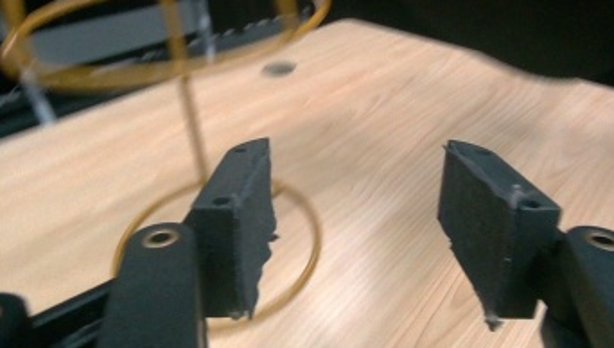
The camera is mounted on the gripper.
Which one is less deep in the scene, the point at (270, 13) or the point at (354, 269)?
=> The point at (354, 269).
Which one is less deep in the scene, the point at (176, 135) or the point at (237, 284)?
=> The point at (237, 284).
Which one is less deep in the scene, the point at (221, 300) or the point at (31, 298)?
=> The point at (221, 300).
